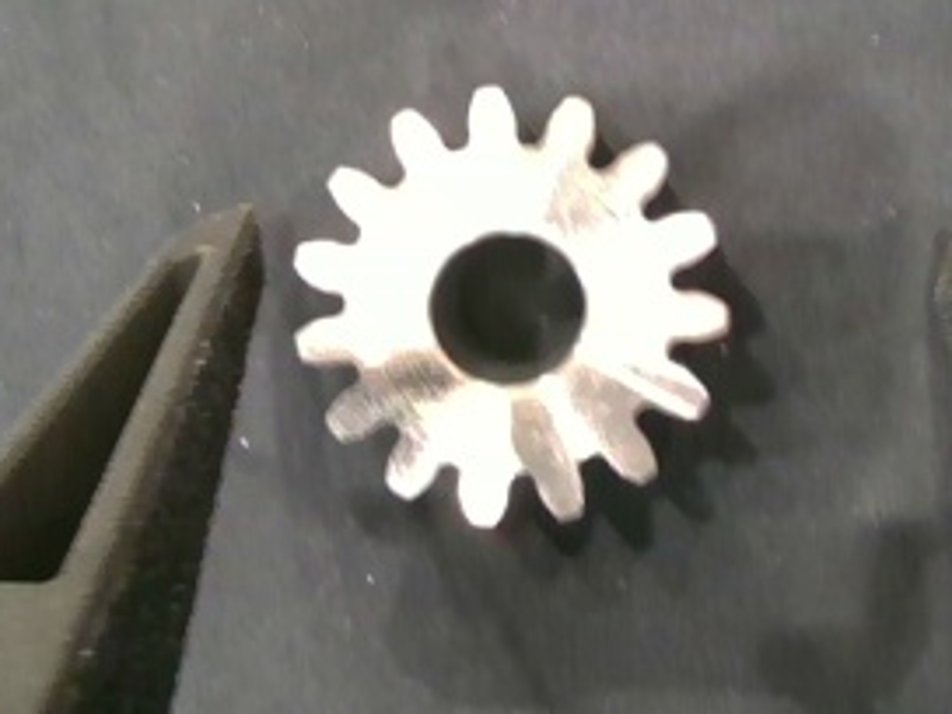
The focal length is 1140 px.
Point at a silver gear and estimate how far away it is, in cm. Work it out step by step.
Position in the image: (495, 414)
Opposite edges: (492, 88), (524, 475)
Size in the image = sqrt((524 - 492)**2 + (475 - 88)**2) = 388 px
Physical size ~ 4.0 cm
Distance = focal length * physical size / size in the image = 1140 * 4.0 / 388 = 11.8 cm
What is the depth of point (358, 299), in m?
0.116
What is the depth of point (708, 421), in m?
0.133
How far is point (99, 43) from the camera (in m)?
0.134
